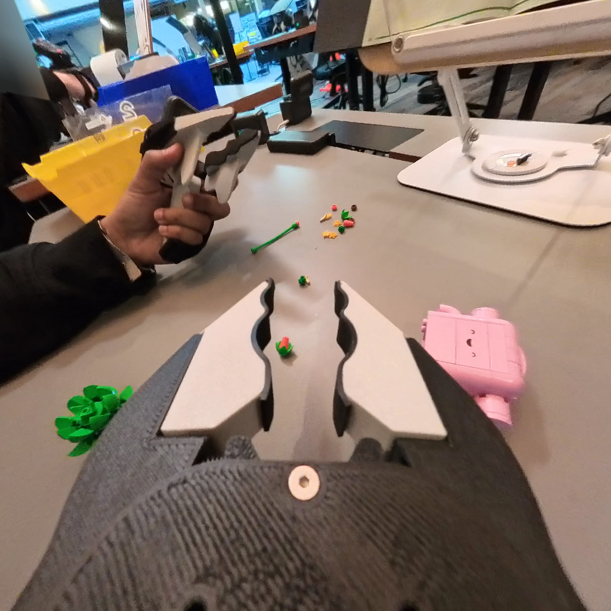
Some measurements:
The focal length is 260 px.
- the spot at pixel (200, 12) distance from viewpoint: 452.7 centimetres.
- the spot at pixel (208, 11) distance from the spot at pixel (200, 12): 17.0 centimetres.
- camera-to-spot at pixel (553, 78) distance: 224.9 centimetres.
- d(the spot at pixel (553, 78), the spot at pixel (340, 352)): 359.9 centimetres.
- the spot at pixel (97, 143) depth from viewpoint: 45.4 centimetres.
- depth of the spot at pixel (561, 174): 27.8 centimetres.
